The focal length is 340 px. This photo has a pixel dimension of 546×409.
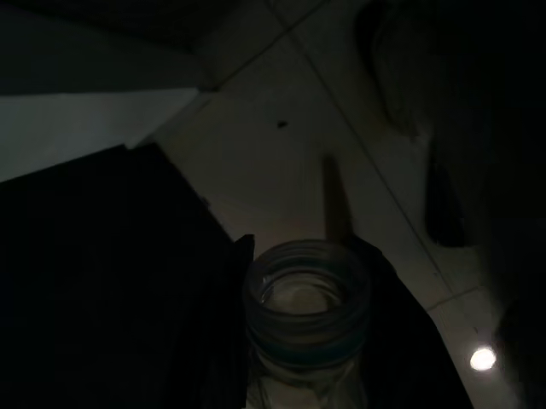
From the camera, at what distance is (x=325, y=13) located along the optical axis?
20.78 inches

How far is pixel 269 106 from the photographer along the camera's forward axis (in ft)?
1.953

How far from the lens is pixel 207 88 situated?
56.2 cm

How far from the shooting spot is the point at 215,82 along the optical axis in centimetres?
59.4

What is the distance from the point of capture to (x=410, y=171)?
0.584m

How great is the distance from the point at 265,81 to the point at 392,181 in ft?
0.903

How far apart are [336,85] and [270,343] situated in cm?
54.6

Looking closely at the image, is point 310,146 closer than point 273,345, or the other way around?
point 273,345

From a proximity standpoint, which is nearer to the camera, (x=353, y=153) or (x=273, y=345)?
(x=273, y=345)

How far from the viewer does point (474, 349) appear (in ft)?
2.187

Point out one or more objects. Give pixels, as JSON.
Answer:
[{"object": "clear glass jar", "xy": [306, 298]}]

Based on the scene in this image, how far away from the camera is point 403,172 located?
23.09 inches

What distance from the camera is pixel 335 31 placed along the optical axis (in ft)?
1.758

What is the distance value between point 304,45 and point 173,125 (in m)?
0.265

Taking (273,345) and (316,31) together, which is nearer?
(273,345)

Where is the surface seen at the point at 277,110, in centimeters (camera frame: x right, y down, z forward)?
(0.6, -15.3, 59.5)

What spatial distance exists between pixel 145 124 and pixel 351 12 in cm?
35.0

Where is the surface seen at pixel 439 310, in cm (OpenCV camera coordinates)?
(31.5, 21.2, 65.7)
